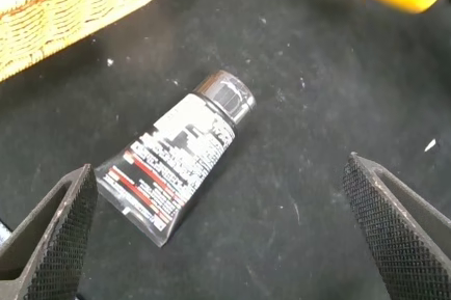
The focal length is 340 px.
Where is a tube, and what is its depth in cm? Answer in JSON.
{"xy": [152, 178], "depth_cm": 24.4}
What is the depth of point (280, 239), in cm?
26.9
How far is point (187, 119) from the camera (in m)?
0.24
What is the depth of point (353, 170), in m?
0.11
